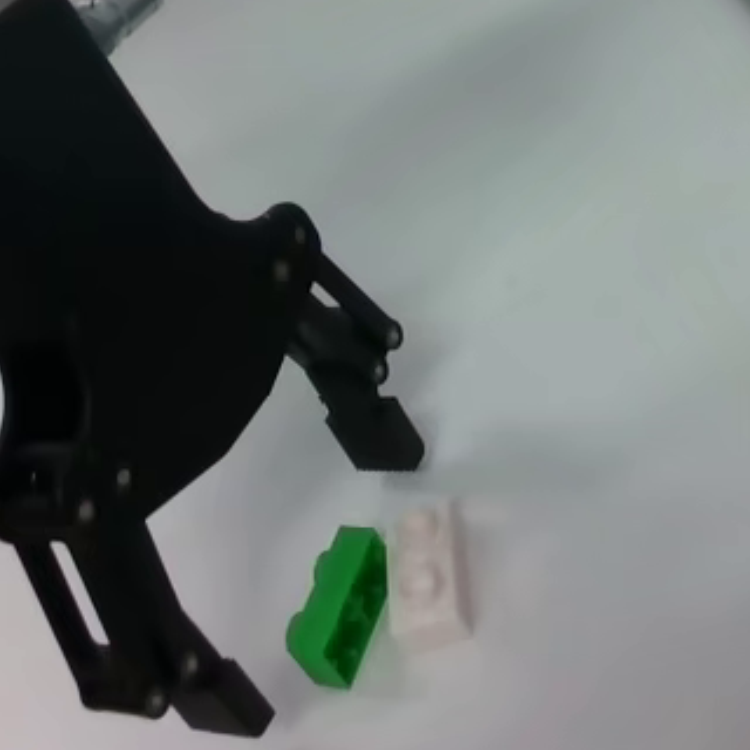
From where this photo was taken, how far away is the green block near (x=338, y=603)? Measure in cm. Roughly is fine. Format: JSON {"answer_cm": 31}
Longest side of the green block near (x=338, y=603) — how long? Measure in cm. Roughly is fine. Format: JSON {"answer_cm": 3}
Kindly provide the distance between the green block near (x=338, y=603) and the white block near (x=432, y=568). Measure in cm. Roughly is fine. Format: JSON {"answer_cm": 2}
